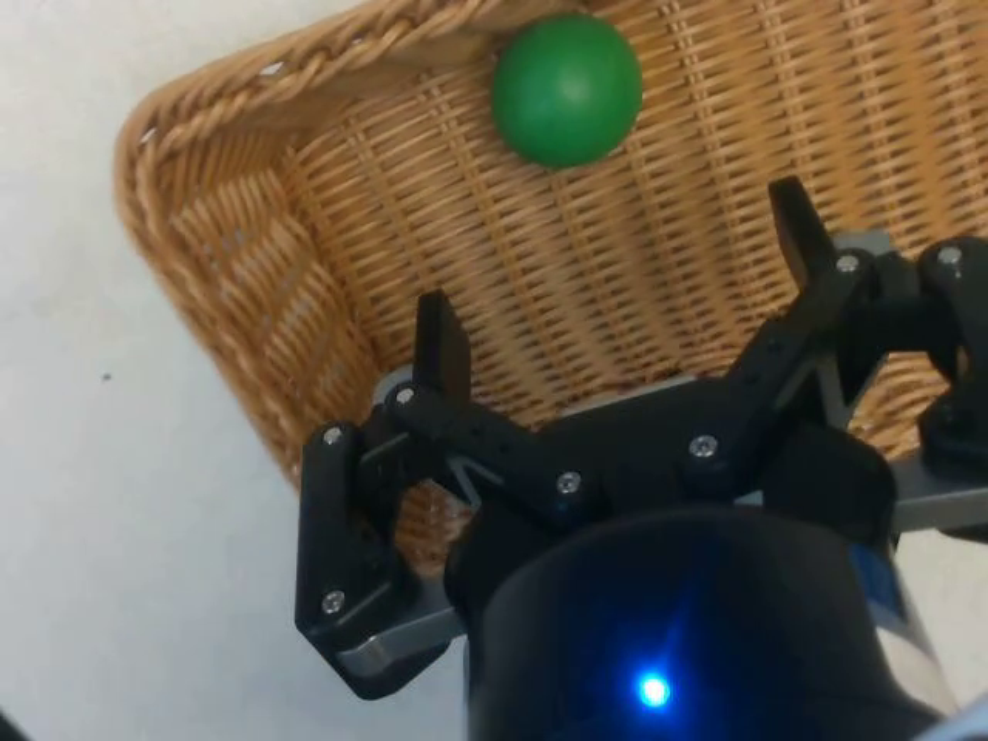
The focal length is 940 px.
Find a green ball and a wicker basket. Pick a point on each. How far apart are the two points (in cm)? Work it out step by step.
Green ball: pixel (568, 88), depth ≈ 26.6 cm
Wicker basket: pixel (218, 247), depth ≈ 28.6 cm
Difference in the image plane ≈ 11.3 cm
Depth difference = 28.6 - 26.6 = 2.0 cm
Straight-line distance = √(difference in the image plane² + depth difference²) = √(11.3² + 2.0²) = 11.5 cm
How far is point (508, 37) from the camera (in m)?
0.281
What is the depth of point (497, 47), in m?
0.287
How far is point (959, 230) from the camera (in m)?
0.314
